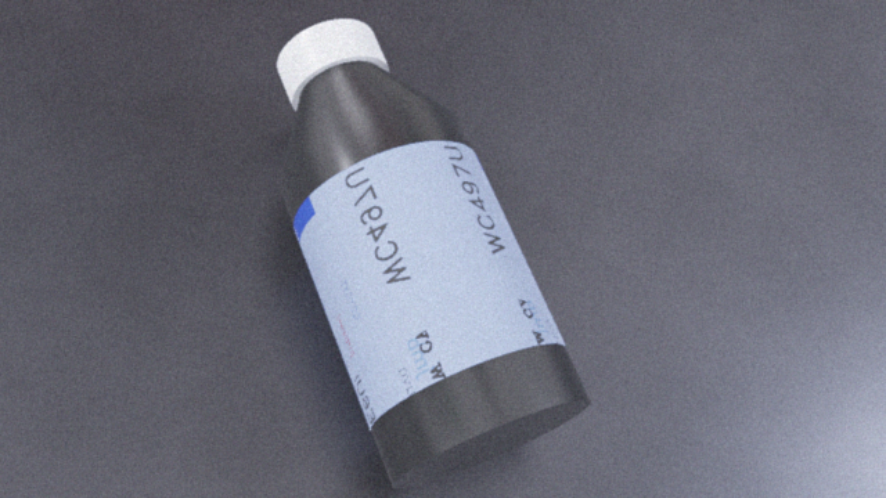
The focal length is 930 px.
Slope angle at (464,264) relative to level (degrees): 5 deg
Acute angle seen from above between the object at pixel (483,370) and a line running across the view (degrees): 67 deg
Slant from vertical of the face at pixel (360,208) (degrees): 57 deg
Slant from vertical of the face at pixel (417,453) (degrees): 33 deg
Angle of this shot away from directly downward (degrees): 28 deg
